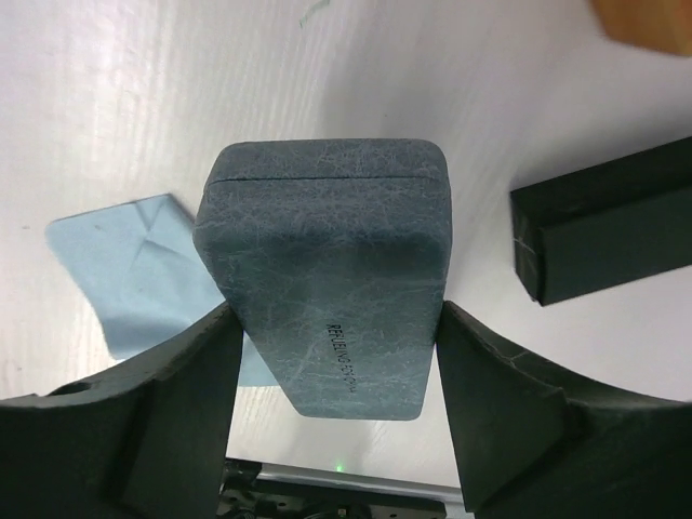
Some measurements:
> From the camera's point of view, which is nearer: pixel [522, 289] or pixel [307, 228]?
I'd say pixel [307, 228].
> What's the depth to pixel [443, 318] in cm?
I'd estimate 13.1 cm.
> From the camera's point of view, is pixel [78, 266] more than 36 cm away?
no
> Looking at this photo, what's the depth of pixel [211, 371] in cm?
The camera is 10.4 cm from pixel [211, 371].
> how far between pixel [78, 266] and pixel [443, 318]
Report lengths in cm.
About 19.1 cm, straight-line.
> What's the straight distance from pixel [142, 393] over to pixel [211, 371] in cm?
About 3.3 cm.
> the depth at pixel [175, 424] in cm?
That's 8.3 cm.
